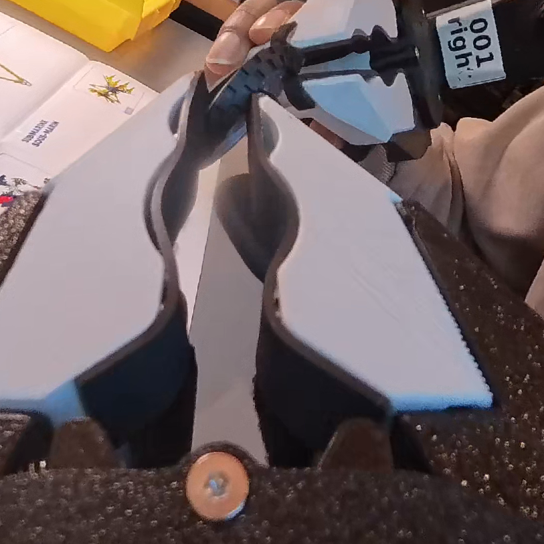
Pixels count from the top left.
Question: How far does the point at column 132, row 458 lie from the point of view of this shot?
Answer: 23.1cm.

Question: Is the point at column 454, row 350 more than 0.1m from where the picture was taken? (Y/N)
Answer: N.

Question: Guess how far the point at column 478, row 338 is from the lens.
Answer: 7.8cm.

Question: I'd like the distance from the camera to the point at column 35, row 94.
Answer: 37.4cm.

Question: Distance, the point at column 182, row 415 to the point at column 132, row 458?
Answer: 3.3cm.

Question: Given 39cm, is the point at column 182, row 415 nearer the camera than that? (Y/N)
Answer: Y.

